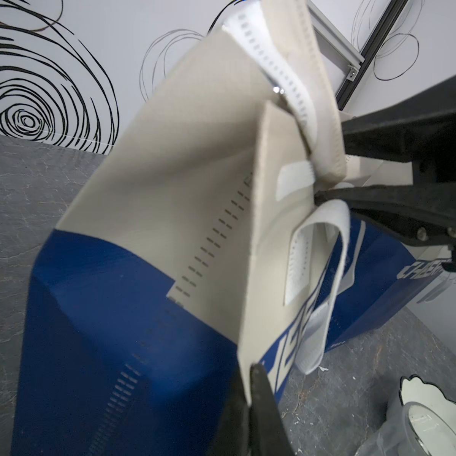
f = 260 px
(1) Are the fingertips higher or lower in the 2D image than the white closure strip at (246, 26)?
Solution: Lower
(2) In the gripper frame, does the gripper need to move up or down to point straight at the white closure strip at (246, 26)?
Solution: Up
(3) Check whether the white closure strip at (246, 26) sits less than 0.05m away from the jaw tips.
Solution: No
